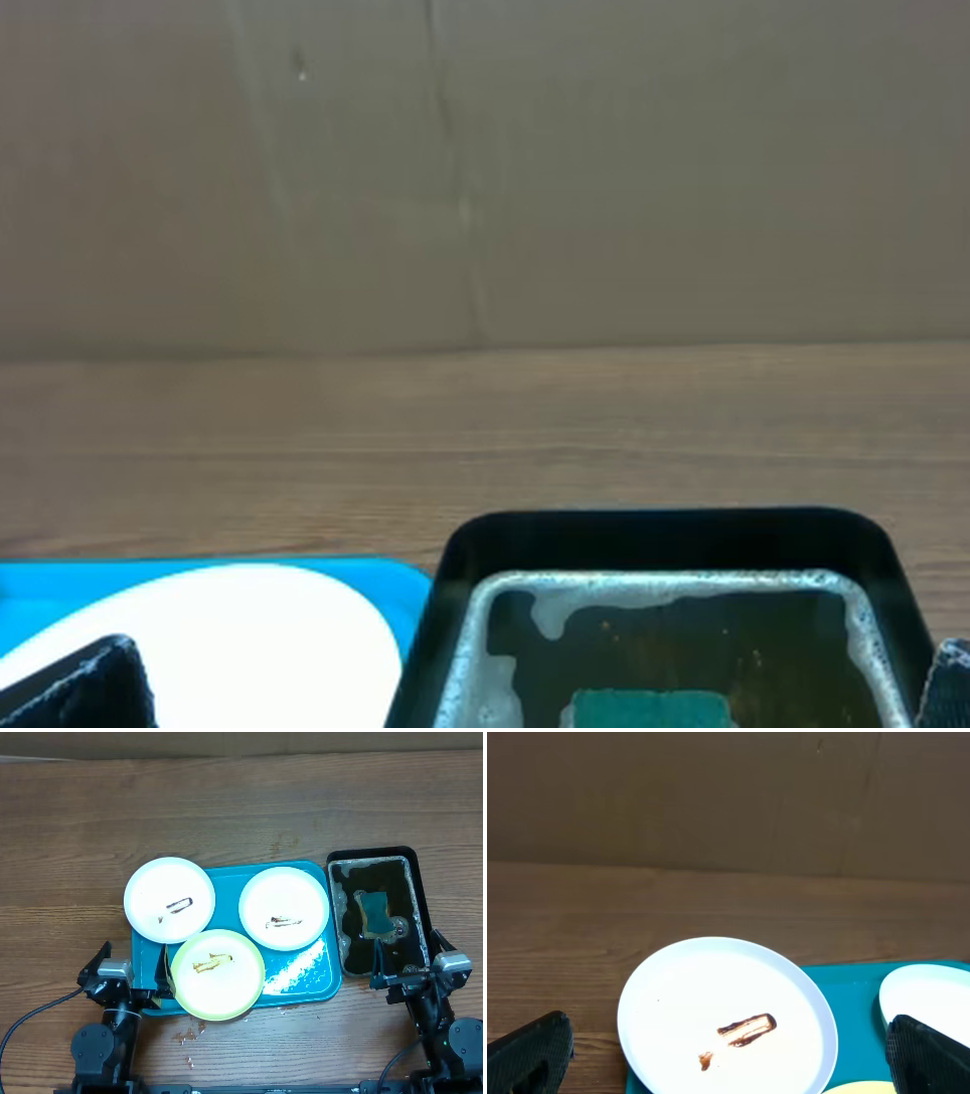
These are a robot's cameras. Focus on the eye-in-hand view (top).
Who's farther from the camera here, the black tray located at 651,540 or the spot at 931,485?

spot at 931,485

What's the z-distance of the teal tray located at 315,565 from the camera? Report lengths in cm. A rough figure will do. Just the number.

40

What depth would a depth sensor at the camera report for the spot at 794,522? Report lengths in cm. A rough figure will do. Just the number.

34

